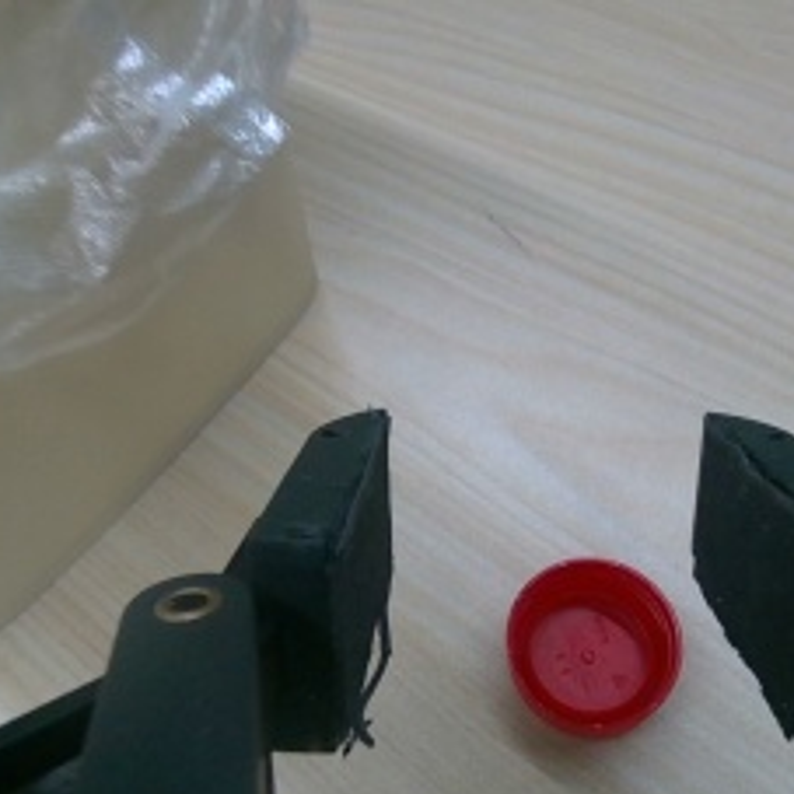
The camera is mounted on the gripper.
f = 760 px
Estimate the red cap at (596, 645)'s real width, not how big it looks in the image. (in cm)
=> 3.2 cm
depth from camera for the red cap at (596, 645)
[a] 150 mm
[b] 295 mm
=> [a]
